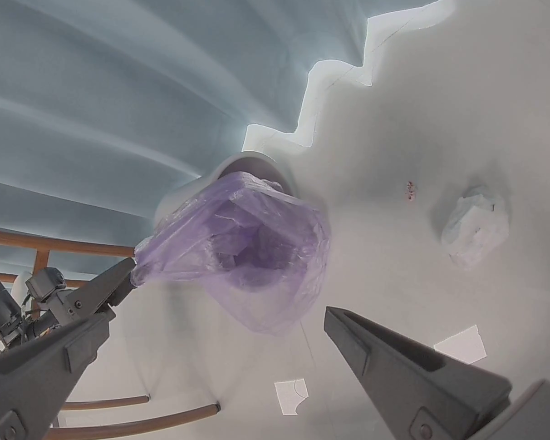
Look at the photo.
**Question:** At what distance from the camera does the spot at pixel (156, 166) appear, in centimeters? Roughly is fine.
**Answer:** Approximately 47 centimeters.

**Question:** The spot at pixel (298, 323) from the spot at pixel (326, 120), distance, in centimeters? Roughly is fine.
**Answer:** Approximately 40 centimeters.

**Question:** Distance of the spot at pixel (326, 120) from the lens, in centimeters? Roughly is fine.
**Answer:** Approximately 48 centimeters.

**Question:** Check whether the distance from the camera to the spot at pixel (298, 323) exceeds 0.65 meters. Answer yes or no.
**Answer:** No.

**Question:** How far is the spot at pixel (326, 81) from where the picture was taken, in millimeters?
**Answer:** Approximately 487 millimeters.

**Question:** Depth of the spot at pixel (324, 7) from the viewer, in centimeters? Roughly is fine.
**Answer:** Approximately 31 centimeters.

